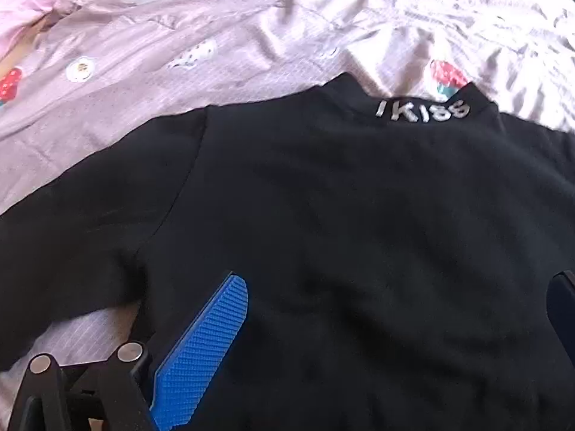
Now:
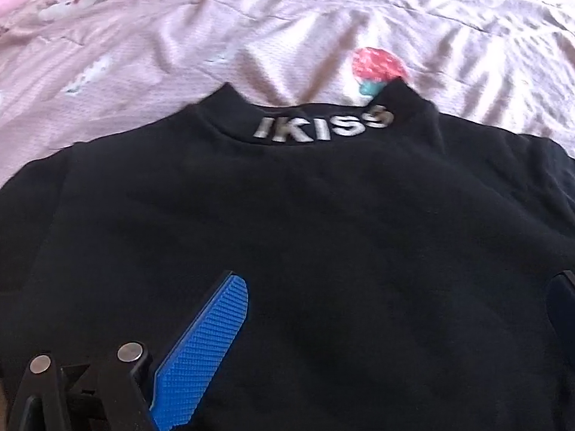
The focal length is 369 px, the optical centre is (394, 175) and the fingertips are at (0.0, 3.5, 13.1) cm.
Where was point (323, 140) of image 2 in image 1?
[425, 121]
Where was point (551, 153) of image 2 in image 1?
out of view
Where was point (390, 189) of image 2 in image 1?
[477, 156]
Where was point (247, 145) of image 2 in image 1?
[371, 120]
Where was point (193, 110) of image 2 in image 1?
[322, 90]
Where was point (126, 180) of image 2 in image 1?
[270, 137]
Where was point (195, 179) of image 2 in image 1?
[330, 140]
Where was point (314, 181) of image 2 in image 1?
[426, 147]
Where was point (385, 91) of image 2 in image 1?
[462, 91]
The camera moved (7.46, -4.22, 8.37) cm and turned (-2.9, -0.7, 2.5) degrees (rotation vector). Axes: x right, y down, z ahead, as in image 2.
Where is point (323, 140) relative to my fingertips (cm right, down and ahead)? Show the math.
Match in image 1: (425, 121)
Lens distortion: small
Without the rotation = (425, 121) rotated by (2.9, 0.7, -2.5) degrees = (427, 100)
Disparity in x = 427 − 323 = 104 px
Pixels from centre = 427 − 394 = 33 px
Depth = (focal length × move right − pixels from centre × move ahead) / disparity = (369 × 7.46 − 33 × 8.37) / 104 = (2752.74 − 276.21) / 104 = 2476.53 / 104 = 23.8 cm
Right of the camera = (x − centre x) × depth / focal length = (323 − 394) × 23.8 / 369 = -4.6 cm
Down from the camera = (y − centre y) × depth / focal length = (140 − 175) × 23.8 / 369 = -2.3 cm
Offset = (right, down, depth) − fingertips = (-4.6, -2.3, 23.8) − (0.0, 3.5, 13.1) = (-4.6, -5.8, 10.7) cm
Between the fingers? no
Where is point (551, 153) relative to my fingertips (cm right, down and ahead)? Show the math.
Match in image 1: out of view, so can't triangulate
Depth ≈ 25.8 cm
Right of the camera ≈ 11.7 cm
Down from the camera ≈ -1.6 cm
Offset = (right, down, depth) − fingertips = (11.7, -1.6, 25.8) − (0.0, 3.5, 13.1) = (11.7, -5.1, 12.7) cm
Between the fingers? no
